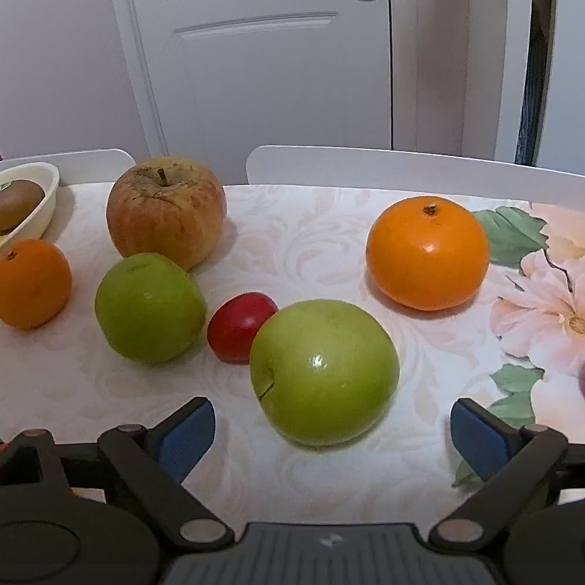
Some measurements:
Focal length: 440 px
> For the slowest grab of the kiwi, should the gripper parked at the right or left edge of the picture be used?
right
> Going sideways from the left border of the picture to the kiwi, would the path cross the big orange @ 426,248's horizontal position?
no
> If the photo were read like a map with north at the top, which of the green apple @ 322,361 or the big orange @ 426,248 would be further south?
the green apple
> If you widened the canvas to add room next to the big orange @ 426,248 on the side away from the green apple, which edge would you extend, left or right?
right
> If a ripple spread out evenly in all directions from the camera, which object would it pass first, the green apple or the kiwi?
the green apple
> Dragging both straight at the camera, does the kiwi reach it after the green apple?
yes
